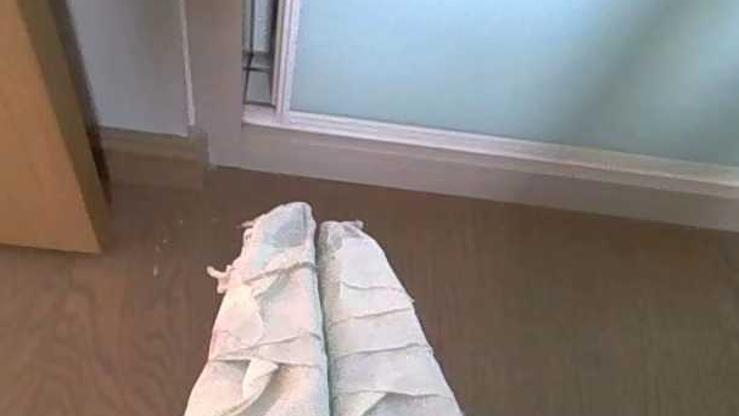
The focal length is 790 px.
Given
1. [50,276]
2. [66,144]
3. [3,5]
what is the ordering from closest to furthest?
1. [3,5]
2. [66,144]
3. [50,276]

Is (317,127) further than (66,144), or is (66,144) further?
(317,127)

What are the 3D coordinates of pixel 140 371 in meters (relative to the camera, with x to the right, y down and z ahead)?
(-0.214, 0.153, 0.713)

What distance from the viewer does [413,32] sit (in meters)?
0.682

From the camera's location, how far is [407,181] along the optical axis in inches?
33.48

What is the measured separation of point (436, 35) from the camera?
684 millimetres

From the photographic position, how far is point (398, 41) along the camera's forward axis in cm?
69.1

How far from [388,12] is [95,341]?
15.65 inches

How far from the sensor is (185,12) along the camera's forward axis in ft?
2.062

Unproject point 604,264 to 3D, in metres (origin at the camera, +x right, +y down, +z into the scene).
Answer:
(0.233, 0.059, 0.851)

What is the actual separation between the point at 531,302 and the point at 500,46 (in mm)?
264

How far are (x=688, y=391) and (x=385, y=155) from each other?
36.5 cm

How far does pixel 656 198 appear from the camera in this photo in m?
0.857

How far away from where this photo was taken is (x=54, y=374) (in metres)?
0.697

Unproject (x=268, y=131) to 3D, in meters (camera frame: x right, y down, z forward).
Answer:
(-0.103, -0.076, 0.797)

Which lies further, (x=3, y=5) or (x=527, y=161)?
(x=527, y=161)

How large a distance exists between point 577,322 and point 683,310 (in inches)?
4.30

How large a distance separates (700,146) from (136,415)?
1.907 feet

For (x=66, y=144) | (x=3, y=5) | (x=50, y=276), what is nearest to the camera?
(x=3, y=5)

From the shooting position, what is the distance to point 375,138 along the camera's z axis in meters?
0.803

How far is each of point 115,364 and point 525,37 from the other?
46.0 centimetres

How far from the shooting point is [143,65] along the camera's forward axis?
2.216ft

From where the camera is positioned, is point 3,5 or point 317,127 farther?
point 317,127
